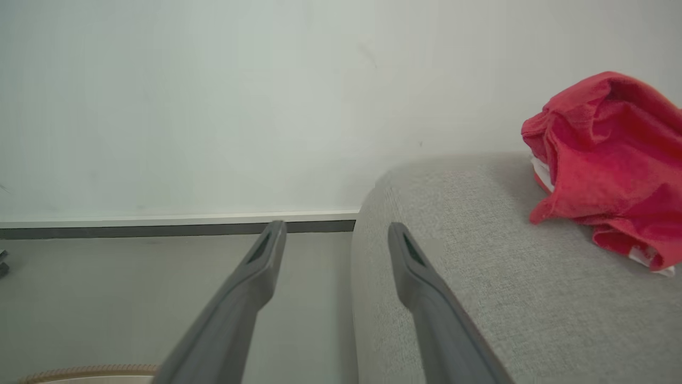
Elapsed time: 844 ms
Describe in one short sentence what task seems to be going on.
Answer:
A gripper seems to be about to pick up some crumpled cloth.
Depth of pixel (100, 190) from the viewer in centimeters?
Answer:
61.3
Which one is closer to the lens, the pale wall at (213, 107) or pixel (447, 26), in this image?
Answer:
pixel (447, 26)
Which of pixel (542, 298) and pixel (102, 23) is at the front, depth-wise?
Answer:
pixel (542, 298)
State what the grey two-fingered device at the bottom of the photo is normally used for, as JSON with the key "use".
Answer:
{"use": "grasping and holding objects"}
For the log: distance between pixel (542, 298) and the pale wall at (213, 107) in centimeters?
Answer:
58.5
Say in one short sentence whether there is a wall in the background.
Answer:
Yes, there is a wall in the background.
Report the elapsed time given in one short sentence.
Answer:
The elapsed time is 844 ms.
